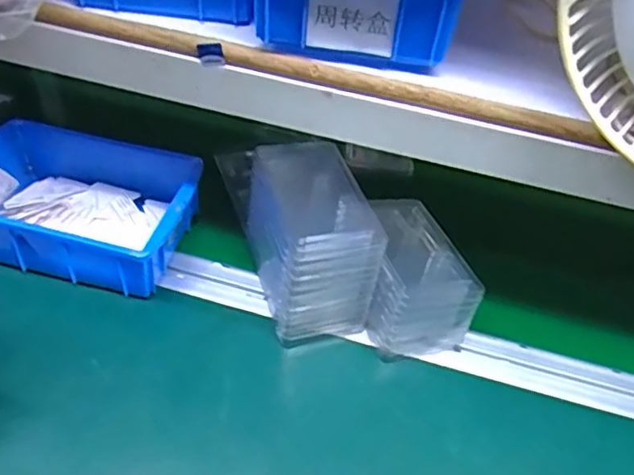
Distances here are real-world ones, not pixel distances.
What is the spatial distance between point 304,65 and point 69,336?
0.969 ft

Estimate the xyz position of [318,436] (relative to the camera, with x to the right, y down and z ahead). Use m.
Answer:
(0.001, 0.150, 0.467)

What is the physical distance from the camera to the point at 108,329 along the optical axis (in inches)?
20.26

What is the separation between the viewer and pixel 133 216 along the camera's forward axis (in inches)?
22.99

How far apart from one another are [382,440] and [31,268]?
0.334 meters

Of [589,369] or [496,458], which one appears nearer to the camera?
[496,458]

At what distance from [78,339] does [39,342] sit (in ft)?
0.105

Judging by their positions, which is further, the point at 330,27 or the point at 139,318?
the point at 139,318

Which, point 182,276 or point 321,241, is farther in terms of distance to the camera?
point 182,276

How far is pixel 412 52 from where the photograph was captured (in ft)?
1.245

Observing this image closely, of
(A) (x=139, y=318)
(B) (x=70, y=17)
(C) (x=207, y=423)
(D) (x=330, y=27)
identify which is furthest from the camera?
(A) (x=139, y=318)

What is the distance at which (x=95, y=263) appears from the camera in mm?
505

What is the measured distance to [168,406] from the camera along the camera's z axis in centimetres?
47.4

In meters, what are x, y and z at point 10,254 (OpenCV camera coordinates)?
(-0.266, 0.015, 0.538)

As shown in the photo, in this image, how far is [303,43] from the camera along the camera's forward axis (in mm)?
382

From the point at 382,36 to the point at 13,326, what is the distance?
377mm

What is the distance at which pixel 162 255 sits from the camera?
1.818ft

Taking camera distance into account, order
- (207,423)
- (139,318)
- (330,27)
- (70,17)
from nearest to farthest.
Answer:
(330,27), (70,17), (207,423), (139,318)

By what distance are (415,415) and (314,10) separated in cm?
31.0

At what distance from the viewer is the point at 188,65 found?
421mm

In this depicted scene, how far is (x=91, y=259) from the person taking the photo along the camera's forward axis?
1.648ft

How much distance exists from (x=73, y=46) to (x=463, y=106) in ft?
0.888

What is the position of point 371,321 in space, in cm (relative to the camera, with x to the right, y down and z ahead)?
(4.6, 7.2, 52.6)
